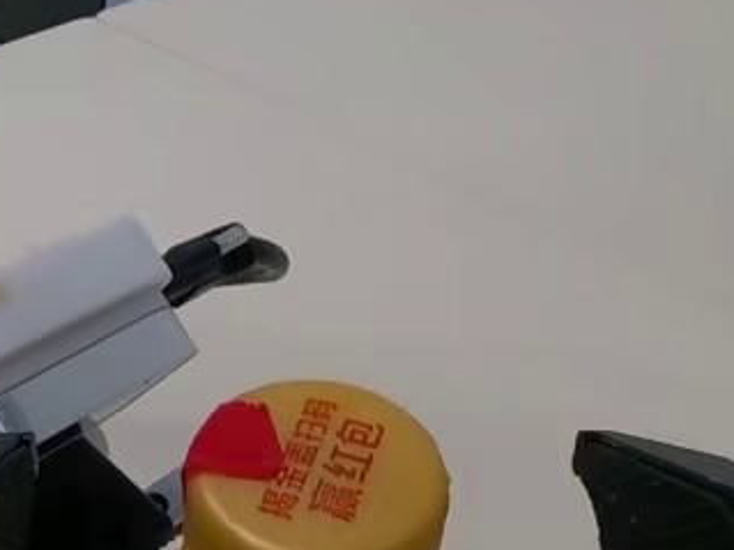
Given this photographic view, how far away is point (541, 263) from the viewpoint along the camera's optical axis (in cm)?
41.8

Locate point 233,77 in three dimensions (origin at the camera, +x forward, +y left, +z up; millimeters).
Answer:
(609, 89, 130)

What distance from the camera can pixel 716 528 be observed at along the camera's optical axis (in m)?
0.080

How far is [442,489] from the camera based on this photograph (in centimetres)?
9.4

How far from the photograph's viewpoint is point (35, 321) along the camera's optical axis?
0.127 meters

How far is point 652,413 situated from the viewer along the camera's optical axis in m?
0.338

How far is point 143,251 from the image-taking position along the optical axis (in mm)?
142

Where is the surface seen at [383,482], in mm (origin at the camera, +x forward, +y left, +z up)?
(92, -2, -21)

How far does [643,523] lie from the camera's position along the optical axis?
0.092m

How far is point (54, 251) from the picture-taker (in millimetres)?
133

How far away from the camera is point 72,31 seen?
702 millimetres

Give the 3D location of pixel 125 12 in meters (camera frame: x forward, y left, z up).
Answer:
(0.729, 0.193, 0.210)
